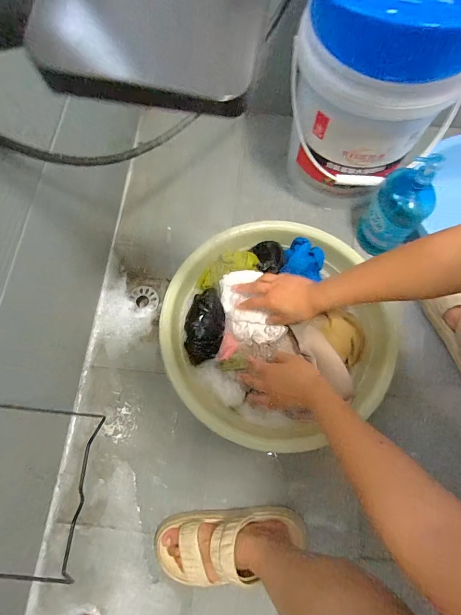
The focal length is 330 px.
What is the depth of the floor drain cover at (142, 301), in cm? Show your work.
Endpoints: (142, 285), (142, 318)
True span ≈ 7.7 cm
Span in the image = 318 - 285 = 33 px
Depth = focal length * true span / span in the image = 330 * 7.7 / 33 = 77.0 cm
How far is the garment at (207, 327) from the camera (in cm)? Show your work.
Endpoints: (204, 290), (204, 362)
True span ≈ 13.7 cm
Span in the image = 362 - 290 = 72 px
Depth = focal length * true span / span in the image = 330 * 13.7 / 72 = 62.8 cm
